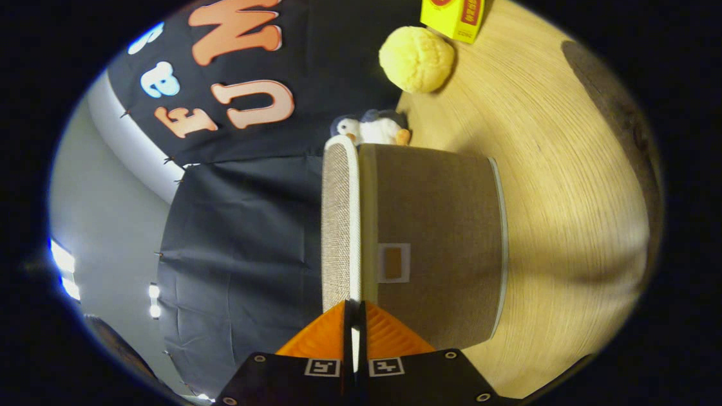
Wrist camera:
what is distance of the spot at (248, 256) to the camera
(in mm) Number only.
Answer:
867
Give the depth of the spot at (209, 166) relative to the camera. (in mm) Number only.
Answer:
1128
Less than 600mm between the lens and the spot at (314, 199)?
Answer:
No.
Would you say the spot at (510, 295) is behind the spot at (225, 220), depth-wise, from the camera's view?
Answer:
No.
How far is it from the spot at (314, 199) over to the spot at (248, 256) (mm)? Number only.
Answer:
457
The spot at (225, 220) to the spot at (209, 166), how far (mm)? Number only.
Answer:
510
